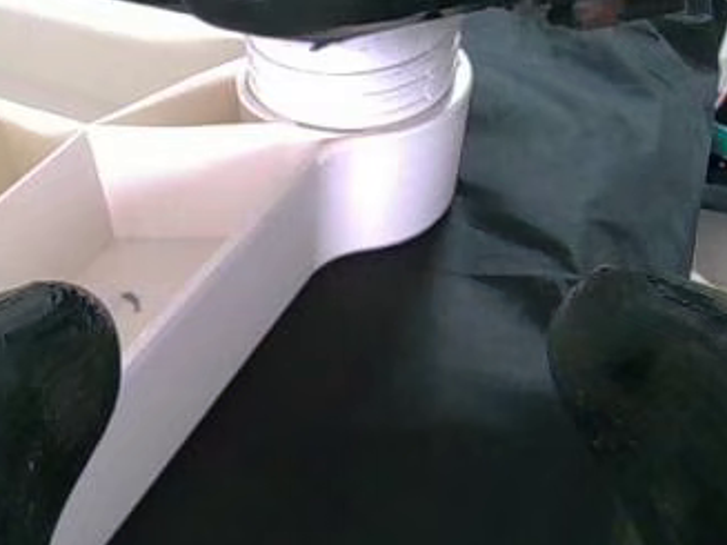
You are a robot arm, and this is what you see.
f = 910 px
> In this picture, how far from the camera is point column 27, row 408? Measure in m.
0.075
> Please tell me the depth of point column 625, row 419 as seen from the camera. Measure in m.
0.091
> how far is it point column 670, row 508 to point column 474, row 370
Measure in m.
0.127
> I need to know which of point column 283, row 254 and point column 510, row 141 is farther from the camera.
point column 510, row 141
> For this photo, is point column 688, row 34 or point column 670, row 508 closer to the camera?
point column 670, row 508
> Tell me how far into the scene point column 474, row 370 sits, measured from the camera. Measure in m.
0.210
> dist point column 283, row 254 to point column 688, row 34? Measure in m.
0.183
